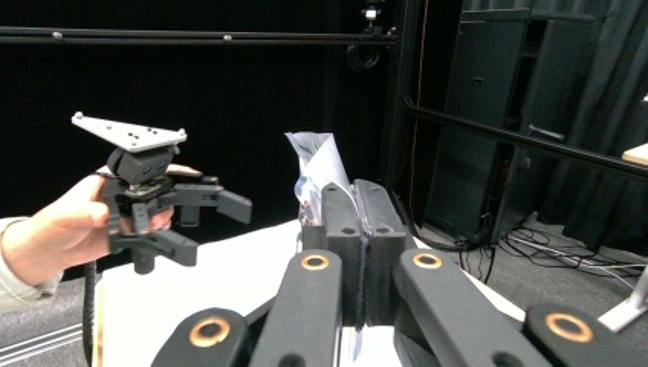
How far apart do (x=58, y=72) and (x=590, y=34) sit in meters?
2.233

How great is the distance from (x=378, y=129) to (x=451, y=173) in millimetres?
456

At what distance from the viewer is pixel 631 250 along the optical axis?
1.732 metres

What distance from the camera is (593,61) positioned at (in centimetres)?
164.9

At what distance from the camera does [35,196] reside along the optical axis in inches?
41.14

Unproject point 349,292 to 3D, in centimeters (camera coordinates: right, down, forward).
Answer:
(0.6, 2.6, 8.0)

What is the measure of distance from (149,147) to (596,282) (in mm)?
2013

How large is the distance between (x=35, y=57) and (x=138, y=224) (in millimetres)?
978

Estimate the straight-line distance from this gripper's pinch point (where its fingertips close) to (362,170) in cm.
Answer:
164.8

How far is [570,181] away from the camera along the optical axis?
1.884m

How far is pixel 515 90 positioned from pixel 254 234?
1305 millimetres

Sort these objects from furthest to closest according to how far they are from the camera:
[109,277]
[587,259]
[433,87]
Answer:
[587,259], [433,87], [109,277]

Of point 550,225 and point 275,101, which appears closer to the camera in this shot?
point 275,101

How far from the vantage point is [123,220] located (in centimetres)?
30.6

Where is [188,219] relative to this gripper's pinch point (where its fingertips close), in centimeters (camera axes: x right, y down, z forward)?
(-15.9, 3.1, 25.9)

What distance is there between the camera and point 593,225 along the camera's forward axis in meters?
1.776

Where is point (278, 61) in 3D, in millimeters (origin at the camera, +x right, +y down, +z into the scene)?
(-170, -478, 1289)

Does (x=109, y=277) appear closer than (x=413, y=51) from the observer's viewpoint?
Yes

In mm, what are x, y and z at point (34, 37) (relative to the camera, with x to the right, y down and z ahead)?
(-761, -388, 870)

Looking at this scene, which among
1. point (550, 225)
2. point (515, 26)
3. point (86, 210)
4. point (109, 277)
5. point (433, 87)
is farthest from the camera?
point (550, 225)

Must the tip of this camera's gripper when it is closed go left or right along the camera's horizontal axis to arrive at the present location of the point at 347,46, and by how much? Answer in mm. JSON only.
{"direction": "right", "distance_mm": 98}

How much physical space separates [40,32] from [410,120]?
137.2 cm

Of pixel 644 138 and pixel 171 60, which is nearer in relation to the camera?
pixel 171 60

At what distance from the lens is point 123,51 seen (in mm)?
1017

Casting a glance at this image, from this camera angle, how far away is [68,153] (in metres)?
1.047

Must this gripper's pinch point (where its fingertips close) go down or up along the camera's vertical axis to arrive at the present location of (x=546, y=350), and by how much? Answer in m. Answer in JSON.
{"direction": "down", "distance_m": 0.018}

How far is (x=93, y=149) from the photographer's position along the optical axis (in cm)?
107.9
